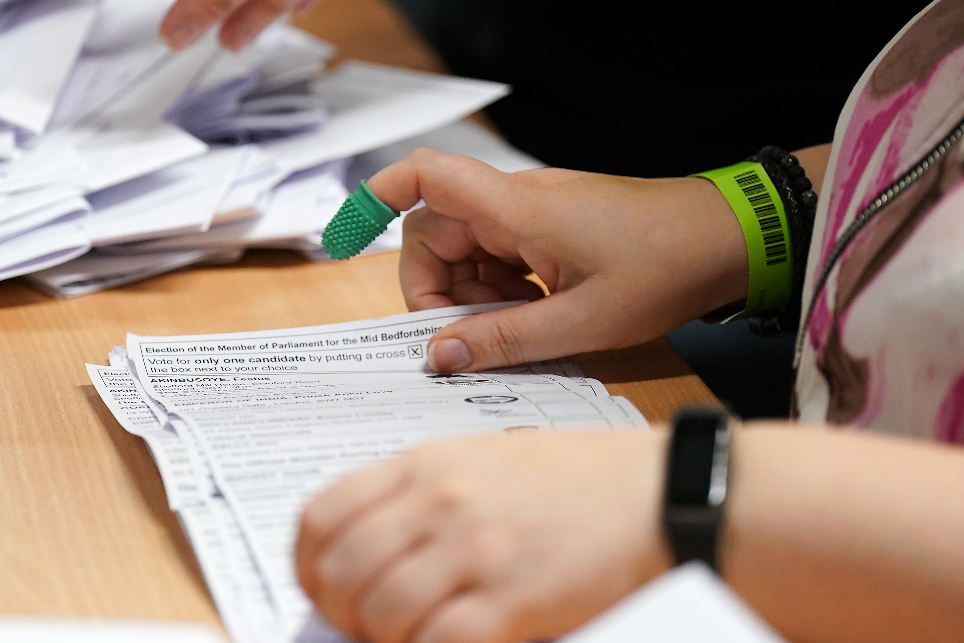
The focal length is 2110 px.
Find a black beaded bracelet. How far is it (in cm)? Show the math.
Position in the image: (800, 234)
Endpoints: (785, 333), (790, 154)
Span in pixels = √((790 - 785)² + (333 - 154)²) = 179 px
Physical span ≈ 6.6 cm
Distance = focal length · physical span / span in pixels = 2110 · 6.6 / 179 = 77.8 cm
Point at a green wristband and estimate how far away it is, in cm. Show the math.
Position in the image: (759, 234)
Endpoints: (742, 163), (776, 308)
Span in pixels = √((776 - 742)² + (308 - 163)²) = 149 px
Physical span ≈ 5.4 cm
Distance = focal length · physical span / span in pixels = 2110 · 5.4 / 149 = 76.5 cm
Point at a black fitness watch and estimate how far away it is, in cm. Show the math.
Position in the image: (697, 483)
Endpoints: (689, 562), (703, 406)
Span in pixels = √((703 - 689)² + (562 - 406)²) = 157 px
Physical span ≈ 4.4 cm
Distance = focal length · physical span / span in pixels = 2110 · 4.4 / 157 = 59.1 cm
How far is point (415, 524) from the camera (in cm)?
59.9
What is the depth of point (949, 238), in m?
0.633
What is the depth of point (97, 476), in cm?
70.5
